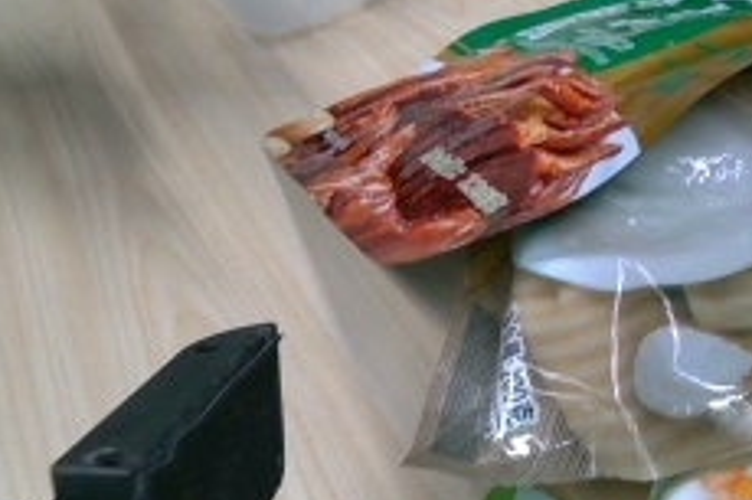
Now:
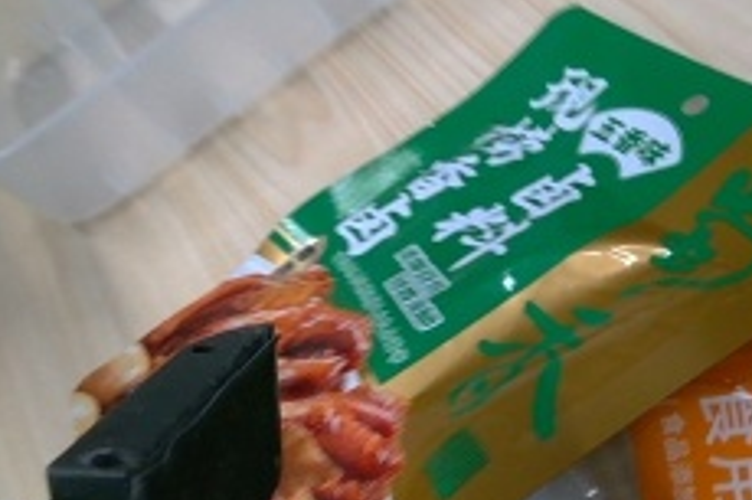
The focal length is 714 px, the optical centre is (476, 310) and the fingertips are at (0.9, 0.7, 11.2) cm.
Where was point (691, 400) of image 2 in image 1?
out of view
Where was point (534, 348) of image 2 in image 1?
[706, 59]
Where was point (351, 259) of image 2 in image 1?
[534, 41]
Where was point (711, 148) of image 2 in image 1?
out of view
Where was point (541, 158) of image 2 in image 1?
[679, 6]
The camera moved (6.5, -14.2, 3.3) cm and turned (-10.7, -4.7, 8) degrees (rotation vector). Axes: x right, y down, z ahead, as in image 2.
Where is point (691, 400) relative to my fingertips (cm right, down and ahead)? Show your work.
Match in image 1: out of view, so can't triangulate
Depth ≈ 15.3 cm
Right of the camera = (x - centre x) × depth / focal length = (691 - 476) × 15.3 / 714 = 4.6 cm
Down from the camera = (y - centre y) × depth / focal length = (400 - 310) × 15.3 / 714 = 1.9 cm
From the fingertips = (right, down, depth) - fingertips = (4.6, 1.9, 15.3) - (0.9, 0.7, 11.2) = (3.7, 1.2, 4.1) cm
Is that point where the fingertips would close? no
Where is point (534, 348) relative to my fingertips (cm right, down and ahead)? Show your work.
Match in image 1: (706, 59)
Lens distortion: small
Without the rotation = (706, 59) rotated by (10.7, 4.7, -8) degrees = (746, -153)
Parallax in y = -153 - 348 = -501 px
Pixels from centre = -153 - 310 = -463 px
Depth = (focal length × move down - pixels from centre × move ahead) / parallax = (714 × (-14.2) - (-463) × 3.3) / (-501) = (-10138.8 - (-1527.9)) / (-501) = -8610.9 / (-501) = 17.2 cm
Right of the camera = (x - centre x) × depth / focal length = (534 - 476) × 17.2 / 714 = 1.4 cm
Down from the camera = (y - centre y) × depth / focal length = (348 - 310) × 17.2 / 714 = 0.9 cm
From the fingertips = (right, down, depth) - fingertips = (1.4, 0.9, 17.2) - (0.9, 0.7, 11.2) = (0.5, 0.2, 6.0) cm
Is that point where the fingertips would close? no
